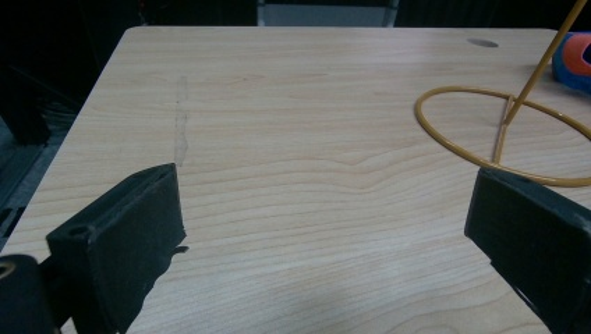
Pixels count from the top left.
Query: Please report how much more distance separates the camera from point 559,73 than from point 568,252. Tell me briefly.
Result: Subtracting the depth of point 568,252 from that of point 559,73 gives 11.8 inches.
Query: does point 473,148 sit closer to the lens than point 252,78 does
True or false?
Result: true
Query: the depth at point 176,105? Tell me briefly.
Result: Point 176,105 sits 10.6 inches from the camera.
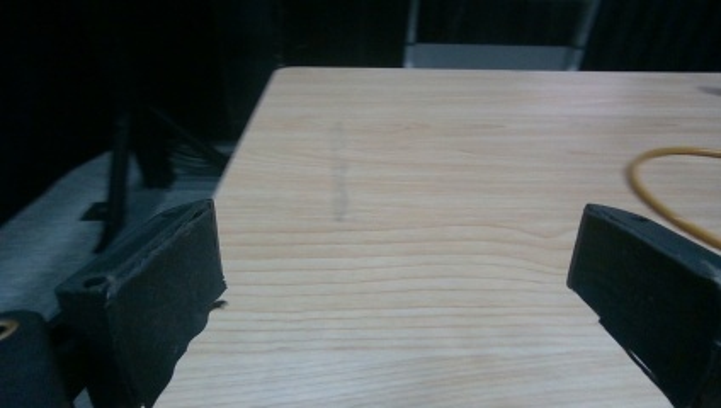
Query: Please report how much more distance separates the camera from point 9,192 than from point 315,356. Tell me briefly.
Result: Subtracting the depth of point 315,356 from that of point 9,192 gives 33.2 inches.
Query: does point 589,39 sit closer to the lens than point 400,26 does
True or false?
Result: false
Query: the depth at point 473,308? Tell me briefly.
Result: Point 473,308 sits 6.7 inches from the camera.
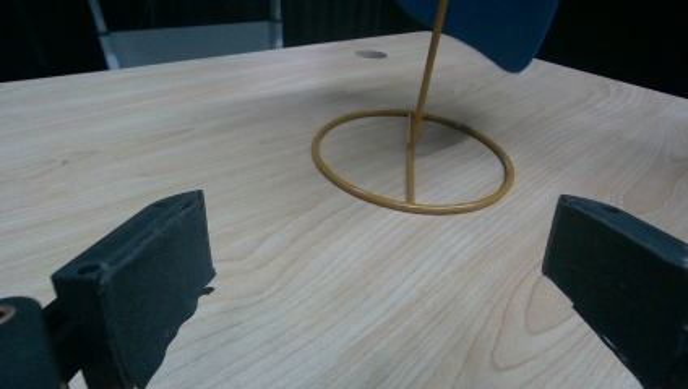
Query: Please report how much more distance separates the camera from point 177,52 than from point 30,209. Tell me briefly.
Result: Subtracting the depth of point 30,209 from that of point 177,52 gives 53.7 inches.
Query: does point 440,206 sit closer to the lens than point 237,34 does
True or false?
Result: true
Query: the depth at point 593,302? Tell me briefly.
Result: Point 593,302 sits 3.1 inches from the camera.
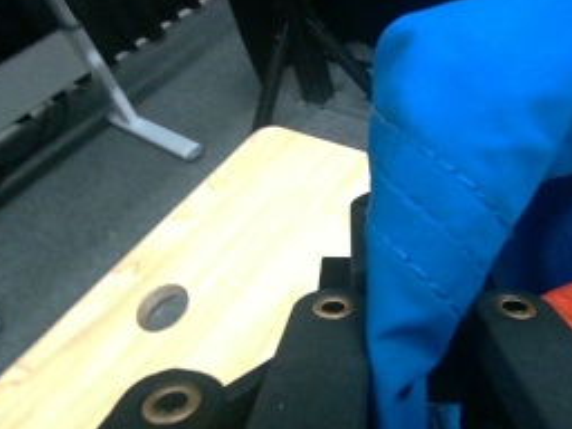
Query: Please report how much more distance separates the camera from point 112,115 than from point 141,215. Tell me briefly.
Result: Subtracting the depth of point 141,215 from that of point 112,115 gives 15.8 inches.
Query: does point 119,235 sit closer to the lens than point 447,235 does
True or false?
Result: false
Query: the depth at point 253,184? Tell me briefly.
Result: Point 253,184 sits 21.3 inches from the camera.
